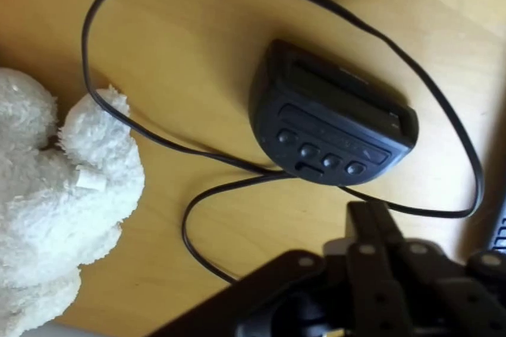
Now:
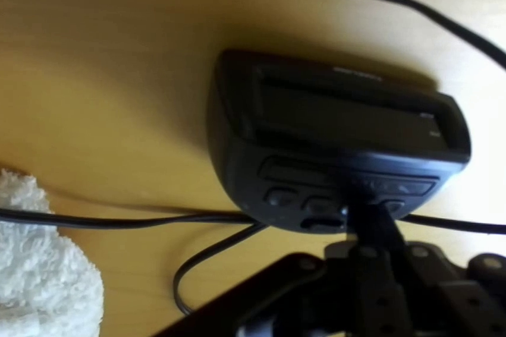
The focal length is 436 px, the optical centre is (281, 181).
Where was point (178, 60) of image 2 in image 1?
[241, 42]
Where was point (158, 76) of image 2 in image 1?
[226, 49]
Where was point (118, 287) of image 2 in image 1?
[145, 205]
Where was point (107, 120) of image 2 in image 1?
[185, 69]
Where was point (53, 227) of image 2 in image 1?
[129, 129]
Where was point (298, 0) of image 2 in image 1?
[321, 24]
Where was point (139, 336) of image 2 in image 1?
[143, 258]
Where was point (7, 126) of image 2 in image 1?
[125, 56]
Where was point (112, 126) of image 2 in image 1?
[187, 74]
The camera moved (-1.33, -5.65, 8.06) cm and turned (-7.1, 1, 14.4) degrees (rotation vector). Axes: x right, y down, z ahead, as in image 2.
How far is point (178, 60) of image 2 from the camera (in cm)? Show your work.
Same point in image 1: (241, 42)
Lens distortion: small
Without the rotation = (241, 42) rotated by (7.1, -1, -14.4) degrees = (189, -4)
Disparity in y = -4 - 60 = -64 px
Pixels from centre = -4 - 181 = -185 px
Depth = (focal length * move down - pixels from centre * move ahead) / disparity = (436 * (-5.65) - (-185) * 8.06) / (-64) = (-2463.4 - (-1491.1)) / (-64) = -972.3 / (-64) = 15.2 cm
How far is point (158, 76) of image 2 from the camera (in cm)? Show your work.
Same point in image 1: (226, 49)
Lens distortion: small
Without the rotation = (226, 49) rotated by (7.1, -1, -14.4) degrees = (176, 8)
Disparity in y = 8 - 76 = -68 px
Pixels from centre = 8 - 181 = -173 px
Depth = (focal length * move down - pixels from centre * move ahead) / disparity = (436 * (-5.65) - (-173) * 8.06) / (-68) = (-2463.4 - (-1394.38)) / (-68) = -1069.02 / (-68) = 15.7 cm
